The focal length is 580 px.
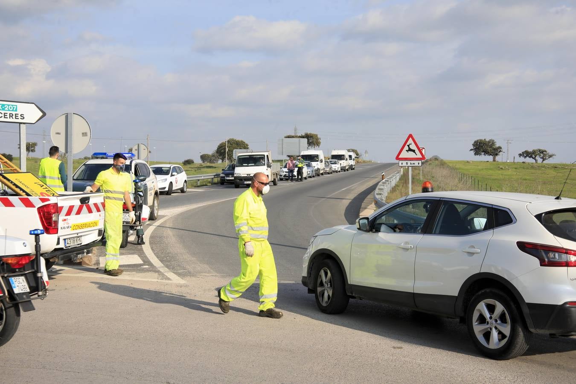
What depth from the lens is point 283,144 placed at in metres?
72.8

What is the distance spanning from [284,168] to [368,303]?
4039cm

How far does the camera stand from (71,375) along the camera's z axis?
4.84 meters

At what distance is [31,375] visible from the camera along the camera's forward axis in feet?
15.9

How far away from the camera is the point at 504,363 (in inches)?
211

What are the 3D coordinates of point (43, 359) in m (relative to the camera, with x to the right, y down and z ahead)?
(-2.19, 1.51, 5.25)

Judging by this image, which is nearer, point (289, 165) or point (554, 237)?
point (554, 237)

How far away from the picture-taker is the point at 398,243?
6.44 meters

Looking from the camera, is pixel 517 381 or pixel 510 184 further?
pixel 510 184

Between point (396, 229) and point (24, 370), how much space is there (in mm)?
4024

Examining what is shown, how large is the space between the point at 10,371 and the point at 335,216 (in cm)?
1609

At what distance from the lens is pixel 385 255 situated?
6578 mm

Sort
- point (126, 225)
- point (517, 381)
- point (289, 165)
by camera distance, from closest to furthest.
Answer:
point (517, 381)
point (126, 225)
point (289, 165)

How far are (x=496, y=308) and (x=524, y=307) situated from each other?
309 millimetres

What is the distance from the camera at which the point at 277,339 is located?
237 inches

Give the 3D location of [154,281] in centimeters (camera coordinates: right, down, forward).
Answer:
(-209, 140, 913)

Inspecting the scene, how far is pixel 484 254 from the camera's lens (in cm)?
550

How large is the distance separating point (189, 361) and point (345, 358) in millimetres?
1430

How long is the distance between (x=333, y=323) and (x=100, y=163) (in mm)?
10648

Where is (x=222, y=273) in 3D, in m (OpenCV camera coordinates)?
(-1.13, 1.40, 10.05)

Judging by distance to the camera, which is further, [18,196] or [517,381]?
[18,196]

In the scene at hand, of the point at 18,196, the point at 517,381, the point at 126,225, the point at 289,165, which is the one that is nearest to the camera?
the point at 517,381

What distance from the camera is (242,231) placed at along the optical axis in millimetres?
6809
